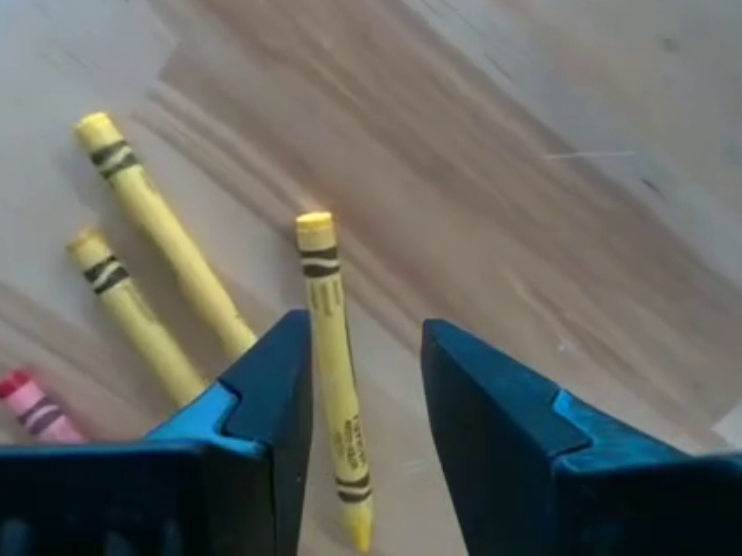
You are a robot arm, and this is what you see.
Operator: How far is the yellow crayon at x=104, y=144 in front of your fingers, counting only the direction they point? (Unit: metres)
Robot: ~0.034 metres
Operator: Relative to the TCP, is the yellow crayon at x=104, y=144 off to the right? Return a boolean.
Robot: False
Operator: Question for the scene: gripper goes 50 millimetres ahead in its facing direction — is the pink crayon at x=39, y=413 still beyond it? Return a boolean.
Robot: False
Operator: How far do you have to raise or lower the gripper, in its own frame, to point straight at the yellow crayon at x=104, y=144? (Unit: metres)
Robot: Up by 0.031 metres
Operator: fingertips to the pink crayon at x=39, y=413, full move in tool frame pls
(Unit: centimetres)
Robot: Left by 8.3 centimetres, down by 3.6 centimetres, forward by 2.3 centimetres
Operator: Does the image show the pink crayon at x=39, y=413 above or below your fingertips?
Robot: Below
